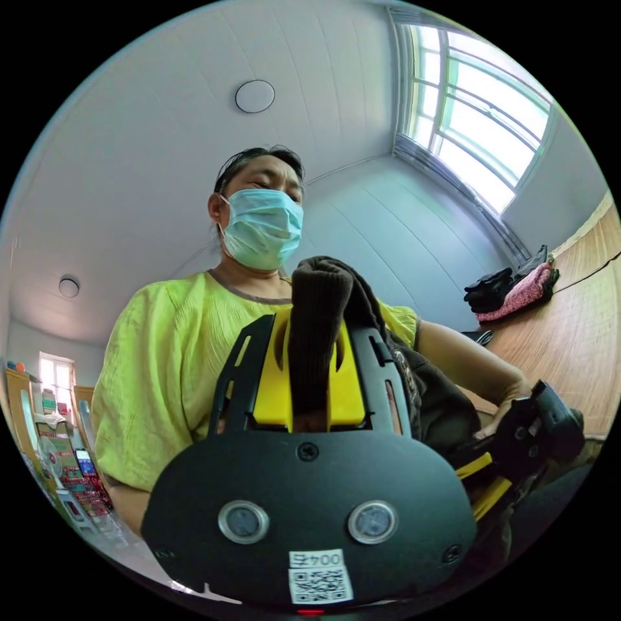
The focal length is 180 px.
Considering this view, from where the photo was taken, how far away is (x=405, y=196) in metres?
2.567

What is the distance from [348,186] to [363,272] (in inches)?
73.52

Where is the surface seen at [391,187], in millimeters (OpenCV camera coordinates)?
(1462, -2407, 2672)

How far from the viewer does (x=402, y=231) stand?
2.437 m

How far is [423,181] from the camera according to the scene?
8.390 feet

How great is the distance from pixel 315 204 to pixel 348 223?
744 millimetres

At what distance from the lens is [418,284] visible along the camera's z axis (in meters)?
2.197

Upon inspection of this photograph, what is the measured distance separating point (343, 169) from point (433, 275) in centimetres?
277.3

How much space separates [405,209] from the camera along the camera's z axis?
2.516 m

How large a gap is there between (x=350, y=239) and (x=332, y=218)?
52.3 cm

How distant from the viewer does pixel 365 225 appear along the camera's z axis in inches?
102.25

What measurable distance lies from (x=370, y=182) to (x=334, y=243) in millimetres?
1620

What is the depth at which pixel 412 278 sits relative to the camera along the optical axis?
2237 mm

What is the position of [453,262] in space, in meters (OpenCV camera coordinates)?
(2.063, -0.821, 2.137)

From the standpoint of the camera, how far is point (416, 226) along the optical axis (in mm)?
2405

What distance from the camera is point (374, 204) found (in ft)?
8.712

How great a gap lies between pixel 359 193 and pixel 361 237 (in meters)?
1.049

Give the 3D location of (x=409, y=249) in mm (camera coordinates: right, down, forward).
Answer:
(1426, -1009, 2347)
